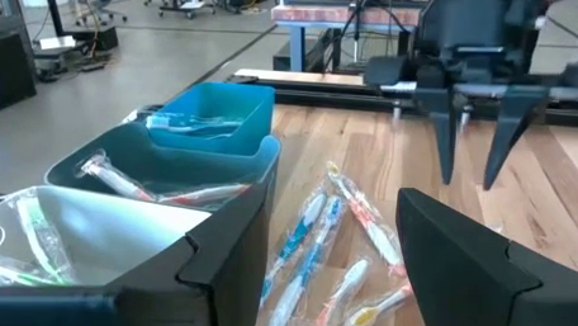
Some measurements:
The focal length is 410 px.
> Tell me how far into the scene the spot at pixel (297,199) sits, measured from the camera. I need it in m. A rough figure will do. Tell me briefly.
The distance from the camera to the spot at pixel (297,199) is 0.48 metres.
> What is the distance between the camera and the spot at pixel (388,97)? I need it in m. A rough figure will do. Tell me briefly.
The distance between the lens and the spot at pixel (388,97) is 0.71 metres.
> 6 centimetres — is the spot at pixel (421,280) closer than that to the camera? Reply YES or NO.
NO
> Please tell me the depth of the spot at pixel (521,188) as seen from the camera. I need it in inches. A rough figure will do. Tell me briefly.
In this image, the depth of the spot at pixel (521,188) is roughly 19 inches.
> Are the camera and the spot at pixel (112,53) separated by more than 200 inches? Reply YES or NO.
NO
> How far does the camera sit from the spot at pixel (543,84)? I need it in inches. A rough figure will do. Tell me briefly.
The spot at pixel (543,84) appears at a camera distance of 12 inches.
